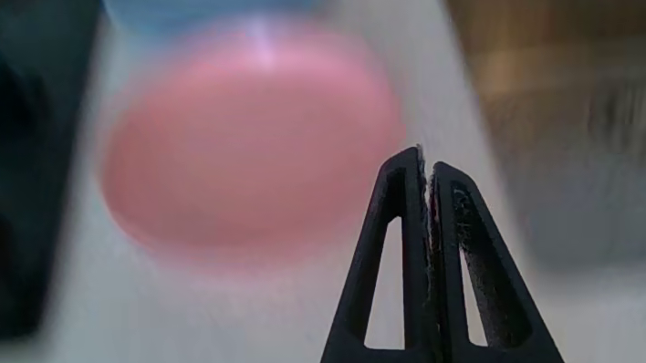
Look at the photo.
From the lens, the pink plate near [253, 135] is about 43 cm away.
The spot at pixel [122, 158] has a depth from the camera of 41 cm.
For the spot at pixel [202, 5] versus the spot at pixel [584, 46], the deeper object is the spot at pixel [584, 46].
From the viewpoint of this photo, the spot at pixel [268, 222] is 38 cm away.
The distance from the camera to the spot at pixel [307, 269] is 36 cm.
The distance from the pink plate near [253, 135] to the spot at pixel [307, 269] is 12 cm.
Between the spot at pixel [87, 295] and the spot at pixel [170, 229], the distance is 6 cm.
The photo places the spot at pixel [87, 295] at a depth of 37 cm.
